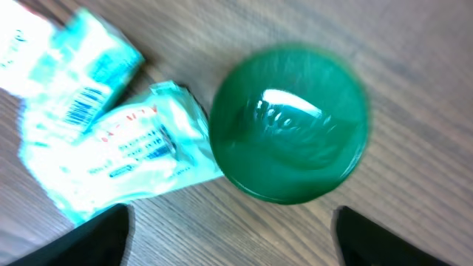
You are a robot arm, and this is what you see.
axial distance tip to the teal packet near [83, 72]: 6 cm
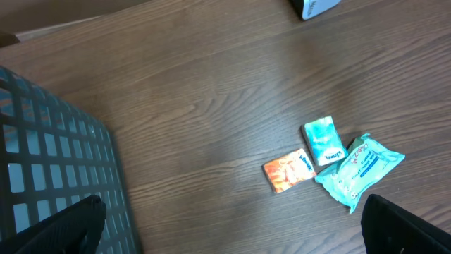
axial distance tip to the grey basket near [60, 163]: 14 cm
